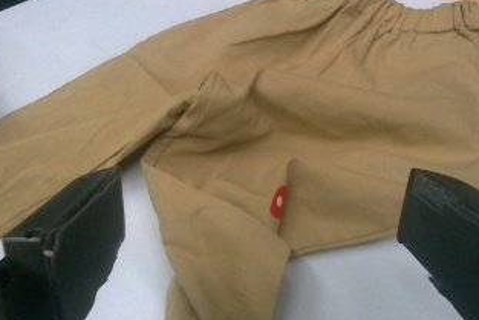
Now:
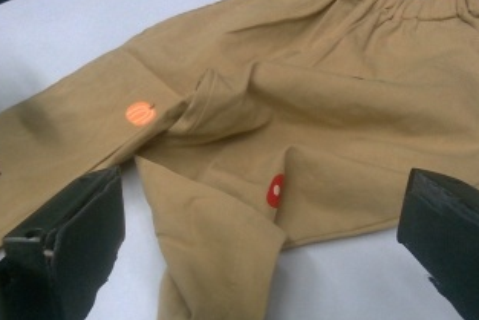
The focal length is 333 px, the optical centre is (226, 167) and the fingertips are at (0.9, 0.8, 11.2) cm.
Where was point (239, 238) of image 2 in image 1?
[244, 248]
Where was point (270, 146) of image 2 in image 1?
[272, 157]
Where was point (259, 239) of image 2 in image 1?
[265, 252]
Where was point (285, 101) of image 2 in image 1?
[287, 109]
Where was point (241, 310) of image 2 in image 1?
out of view
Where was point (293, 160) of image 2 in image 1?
[295, 171]
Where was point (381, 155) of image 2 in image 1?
[380, 166]
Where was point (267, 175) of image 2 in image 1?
[270, 186]
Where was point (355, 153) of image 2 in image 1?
[355, 164]
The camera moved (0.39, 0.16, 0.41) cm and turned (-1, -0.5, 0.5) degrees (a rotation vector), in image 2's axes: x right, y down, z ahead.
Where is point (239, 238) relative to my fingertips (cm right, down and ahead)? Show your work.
In image 1: (244, 248)
Lens distortion: small
Without the rotation = (244, 248) rotated by (1, 0.5, -0.5) degrees = (248, 242)
Disparity in x = 248 - 239 = 9 px, too small to triangulate
Depth ≈ 17.1 cm
Right of the camera = (x - centre x) * depth / focal length = (239 - 226) * 17.1 / 333 = 0.7 cm
Down from the camera = (y - centre y) * depth / focal length = (238 - 167) * 17.1 / 333 = 3.6 cm
From the fingertips = (right, down, depth) - fingertips = (0.7, 3.6, 17.1) - (0.9, 0.8, 11.2) = (-0.2, 2.8, 5.9) cm
If I closed now, would that point be between the fingertips? no
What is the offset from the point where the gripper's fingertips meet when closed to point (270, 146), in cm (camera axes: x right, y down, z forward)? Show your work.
In image 1: (272, 157)
Lens distortion: small
Without the rotation = (272, 157) rotated by (1, 0.5, -0.5) degrees = (275, 151)
Disparity in x = 275 - 270 = 5 px, too small to triangulate
Depth ≈ 22.3 cm
Right of the camera = (x - centre x) * depth / focal length = (270 - 226) * 22.3 / 333 = 2.9 cm
Down from the camera = (y - centre y) * depth / focal length = (146 - 167) * 22.3 / 333 = -1.4 cm
From the fingertips = (right, down, depth) - fingertips = (2.9, -1.4, 22.3) - (0.9, 0.8, 11.2) = (2.0, -2.2, 11.1) cm
If I closed now, would that point be between the fingertips? no
